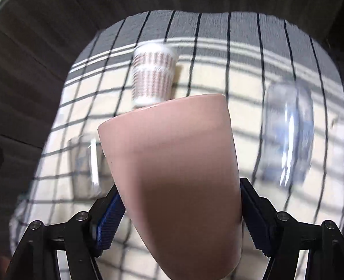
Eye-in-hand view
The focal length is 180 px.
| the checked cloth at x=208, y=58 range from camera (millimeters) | 277 |
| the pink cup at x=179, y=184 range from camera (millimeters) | 71 |
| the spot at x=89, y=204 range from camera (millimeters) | 265 |
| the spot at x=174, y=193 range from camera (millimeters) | 72 |
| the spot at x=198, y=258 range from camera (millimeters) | 79 |
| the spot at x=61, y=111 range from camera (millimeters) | 333 |
